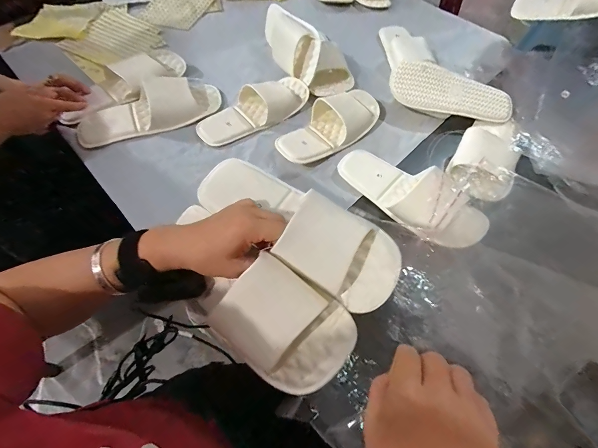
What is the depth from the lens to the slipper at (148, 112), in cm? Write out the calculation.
Edges: (76, 127), (220, 93)
Real size across the line of sight ≈ 28.0 cm
Size in the image = √((220 - 76)² + (127 - 93)²) = 148 px
Focal length ≈ 300 px
Depth = focal length · real size / size in the image = 300 · 28.0 / 148 = 56.8 cm
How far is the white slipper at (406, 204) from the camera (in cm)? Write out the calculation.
Edges: (357, 149), (475, 244)
Real size across the line of sight ≈ 23.7 cm
Size in the image = √((475 - 357)² + (244 - 149)²) = 151 px
Depth = focal length · real size / size in the image = 300 · 23.7 / 151 = 47.1 cm
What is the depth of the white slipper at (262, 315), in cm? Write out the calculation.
Edges: (216, 278), (334, 376)
Real size across the line of sight ≈ 16.9 cm
Size in the image = √((334 - 216)² + (376 - 278)²) = 153 px
Depth = focal length · real size / size in the image = 300 · 16.9 / 153 = 33.1 cm
